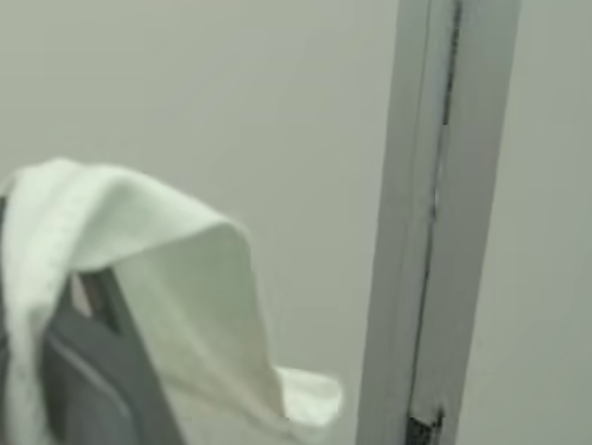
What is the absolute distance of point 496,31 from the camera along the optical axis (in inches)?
21.85

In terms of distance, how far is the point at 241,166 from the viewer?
0.617 m

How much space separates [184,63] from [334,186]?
15.1 cm

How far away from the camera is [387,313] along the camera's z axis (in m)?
0.622

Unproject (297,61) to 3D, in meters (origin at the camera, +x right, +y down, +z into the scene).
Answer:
(0.001, -0.122, 0.589)

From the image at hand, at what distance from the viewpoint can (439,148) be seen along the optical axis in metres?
0.587

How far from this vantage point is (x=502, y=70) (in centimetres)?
56.1

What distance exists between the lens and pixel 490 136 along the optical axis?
0.573m

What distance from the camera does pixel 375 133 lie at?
23.21 inches

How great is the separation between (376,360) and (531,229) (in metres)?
0.148

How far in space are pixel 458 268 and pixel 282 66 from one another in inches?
7.59

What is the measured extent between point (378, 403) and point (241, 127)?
24.0cm

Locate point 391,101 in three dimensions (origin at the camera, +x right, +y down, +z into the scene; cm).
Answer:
(6.5, -8.8, 58.2)

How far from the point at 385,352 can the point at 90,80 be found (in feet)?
1.060

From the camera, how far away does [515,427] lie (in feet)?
2.023

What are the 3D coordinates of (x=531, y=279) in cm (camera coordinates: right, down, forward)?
(15.3, 3.7, 59.1)

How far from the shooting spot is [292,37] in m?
0.586
